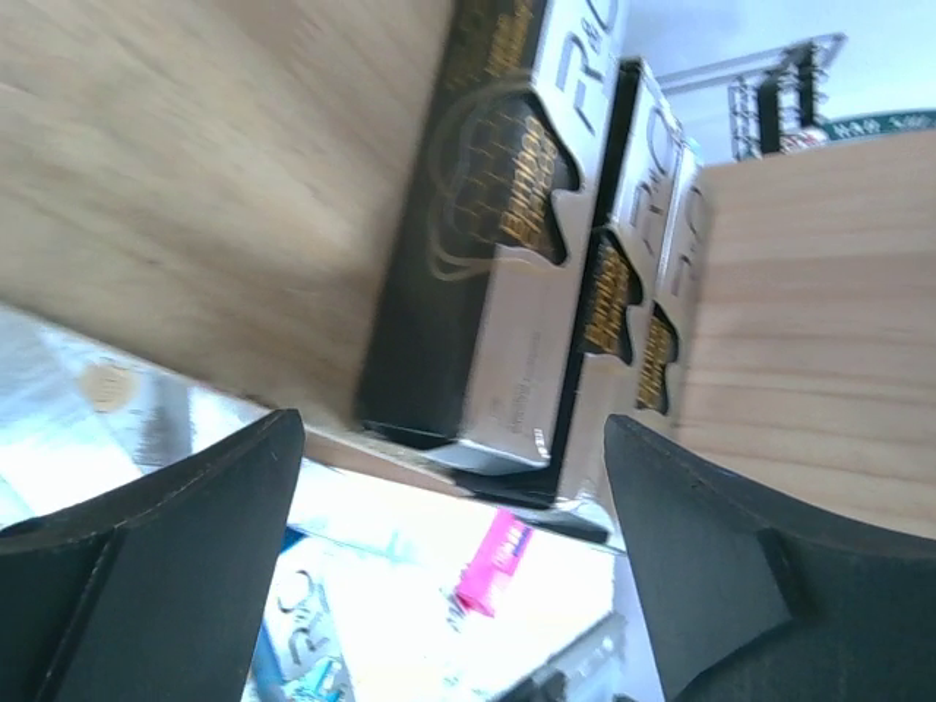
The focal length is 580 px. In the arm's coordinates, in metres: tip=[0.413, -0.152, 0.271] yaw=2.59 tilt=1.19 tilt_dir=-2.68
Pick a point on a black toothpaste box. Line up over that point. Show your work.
Black toothpaste box: at (462, 373)
Going straight down, the gripper lands at: (446, 425)
Offset right in the picture ~ 0.003 m
Offset up in the picture ~ 0.014 m
Picture right, in the arm's axes = (cos(yaw), sin(yaw)) = (cos(2.59), sin(2.59)) = (-0.852, 0.524)
Picture up, in the arm's axes = (-sin(yaw), cos(yaw)) = (-0.524, -0.852)
Move = offset right * picture right + offset up * picture up = 0.003 * (-0.852, 0.524) + 0.014 * (-0.524, -0.852) = (-0.010, -0.010) m
Target = tip + move = (0.413, -0.152) + (-0.010, -0.010) = (0.403, -0.162) m
Length of the move = sqrt((-0.010)**2 + (-0.010)**2) = 0.014 m
Already lined up (within 0.02 m)? 0.014 < 0.02, so yes
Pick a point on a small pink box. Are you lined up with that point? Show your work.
Small pink box: at (483, 584)
Going straight down, the gripper lands at: (446, 425)
Offset right in the picture ~ 0.337 m
Offset up in the picture ~ -0.188 m
Picture right, in the arm's axes = (cos(yaw), sin(yaw)) = (cos(2.59), sin(2.59)) = (-0.852, 0.524)
Picture up, in the arm's axes = (-sin(yaw), cos(yaw)) = (-0.524, -0.852)
Move = offset right * picture right + offset up * picture up = 0.337 * (-0.852, 0.524) + (-0.188) * (-0.524, -0.852) = (-0.189, 0.337) m
Target = tip + move = (0.413, -0.152) + (-0.189, 0.337) = (0.224, 0.185) m
Length of the move = sqrt((-0.189)**2 + 0.337**2) = 0.386 m
Lined up (within 0.02 m)? 0.386 >= 0.02, so no
